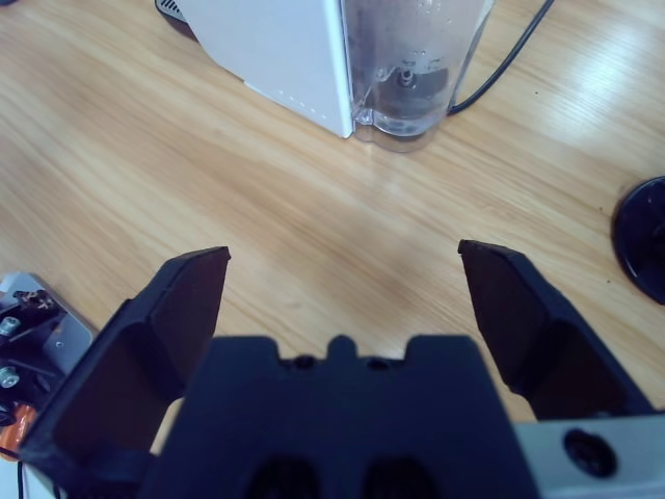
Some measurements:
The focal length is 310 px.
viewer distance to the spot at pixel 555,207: 10.1 inches
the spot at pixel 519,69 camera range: 11.2 inches
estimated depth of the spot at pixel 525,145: 10.6 inches
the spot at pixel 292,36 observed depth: 8.0 inches
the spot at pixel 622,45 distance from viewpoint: 11.0 inches
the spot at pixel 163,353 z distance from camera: 3.1 inches
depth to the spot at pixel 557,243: 9.9 inches
